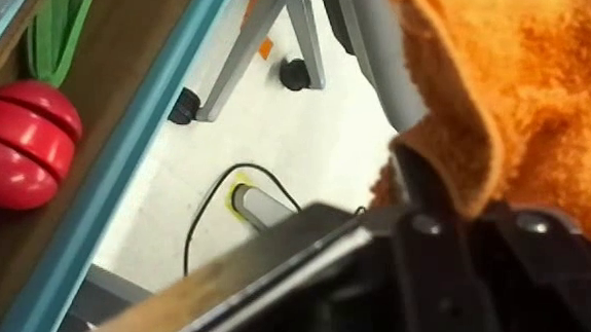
Who is nearer to the camera, the spot at (13, 231) or the spot at (333, 15)?
spot at (13, 231)
Along the viewing direction, how far away is the spot at (252, 214) in centimetres? A rough figure will do. Digits only.
139
What depth would a depth sensor at the camera report for the spot at (452, 139) in centimetres? A rough figure will do. Digits only.
15
What is the true 3D distance from the spot at (333, 15) to the spot at (252, 214) in centimetres? A rough figure will do. Digits only.
40
Estimate how far from the lens the spot at (279, 264) is. (Unit: centimetres) A rough figure will do. Digits only.
11
